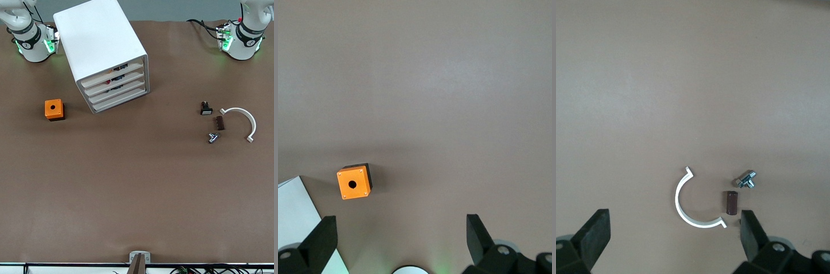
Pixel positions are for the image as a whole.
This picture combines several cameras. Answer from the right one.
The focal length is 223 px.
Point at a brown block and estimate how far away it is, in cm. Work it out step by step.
Position in the image: (733, 203)
Edges: (731, 191), (731, 215)
Size in pixels = 215 − 191 = 24 px
Actual size ≈ 6.5 cm
Depth = focal length × actual size / size in pixels = 223 × 6.5 / 24 = 60.4 cm
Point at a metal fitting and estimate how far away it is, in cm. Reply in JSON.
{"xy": [746, 180], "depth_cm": 61.0}
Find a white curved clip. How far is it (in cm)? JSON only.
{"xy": [678, 200], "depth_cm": 62.8}
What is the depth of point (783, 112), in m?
0.618
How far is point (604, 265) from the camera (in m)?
0.639
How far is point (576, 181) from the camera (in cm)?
61.8
